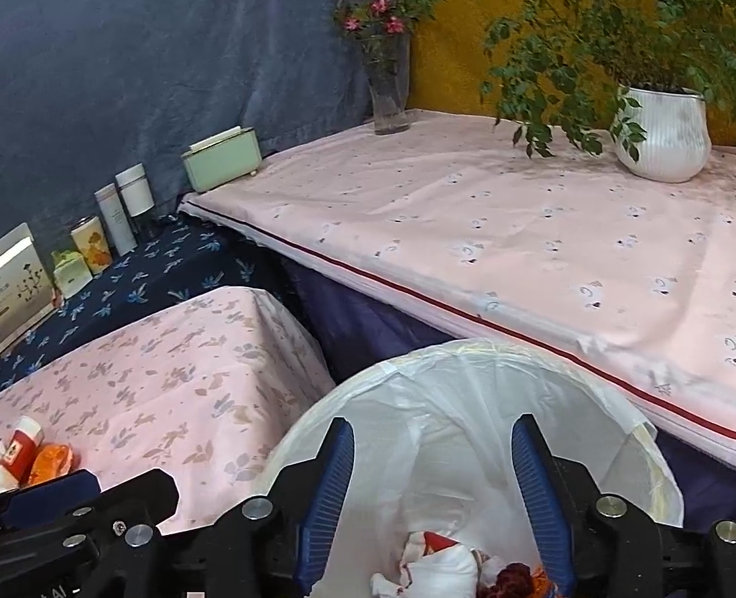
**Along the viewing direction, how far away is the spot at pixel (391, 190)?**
24.4 inches

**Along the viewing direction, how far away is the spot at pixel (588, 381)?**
9.6 inches

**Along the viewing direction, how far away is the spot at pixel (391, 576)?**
13.9 inches

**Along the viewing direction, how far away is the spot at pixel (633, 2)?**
15.4 inches

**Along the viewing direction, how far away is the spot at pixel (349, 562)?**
12.1 inches

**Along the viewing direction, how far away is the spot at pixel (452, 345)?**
12.4 inches

